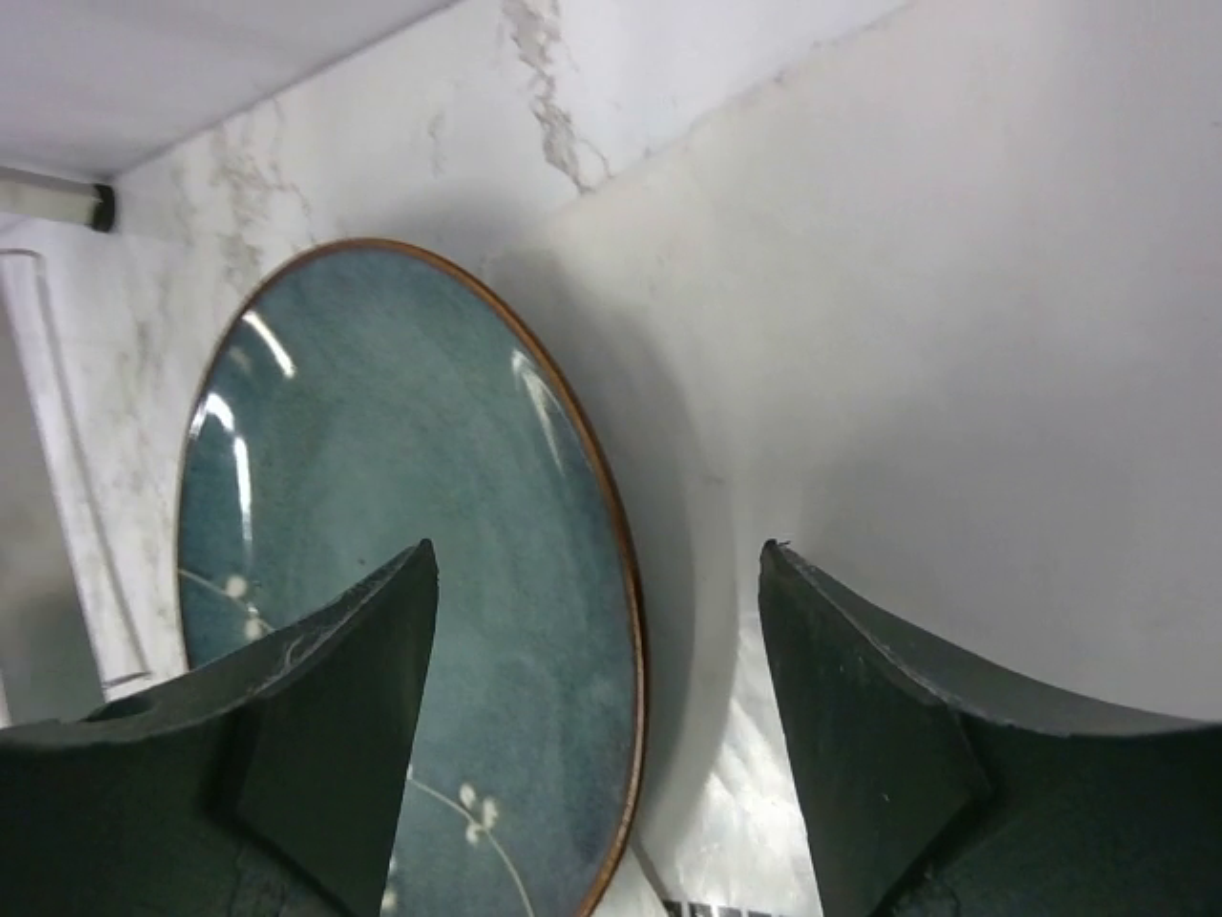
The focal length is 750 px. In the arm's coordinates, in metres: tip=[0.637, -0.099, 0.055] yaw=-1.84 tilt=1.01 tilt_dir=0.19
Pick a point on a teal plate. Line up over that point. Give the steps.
Teal plate: at (443, 459)
Where the gripper would land: (629, 558)
Offset right in the picture ≈ -0.073 m
Offset up in the picture ≈ 0.021 m
Picture right, in the arm's axes = (cos(yaw), sin(yaw)) = (cos(-1.84), sin(-1.84)) = (-0.266, -0.964)
Picture up, in the arm's axes = (-sin(yaw), cos(yaw)) = (0.964, -0.266)
Move = offset right * picture right + offset up * picture up = -0.073 * (-0.266, -0.964) + 0.021 * (0.964, -0.266) = (0.040, 0.065) m
Goal = tip + move = (0.637, -0.099) + (0.040, 0.065) = (0.677, -0.034) m
Distance to move = sqrt(0.040^2 + 0.065^2) = 0.076 m
Lined up to begin with (within 0.02 m)? 0.076 >= 0.02, so no
